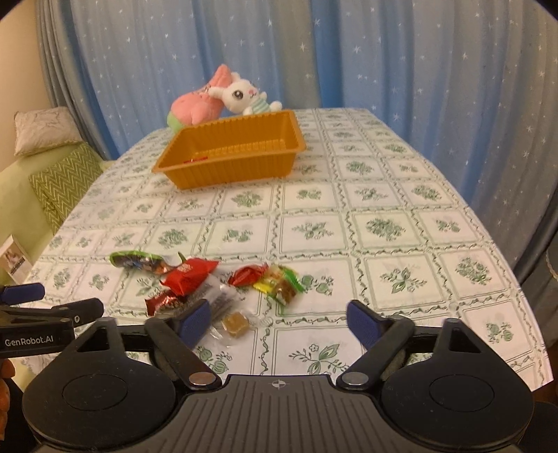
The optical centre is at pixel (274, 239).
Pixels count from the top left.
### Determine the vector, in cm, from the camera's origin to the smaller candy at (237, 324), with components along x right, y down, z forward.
(-3.9, 7.9, 23.7)

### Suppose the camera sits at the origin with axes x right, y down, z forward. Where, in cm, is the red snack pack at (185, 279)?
(-10.0, 4.1, 26.4)

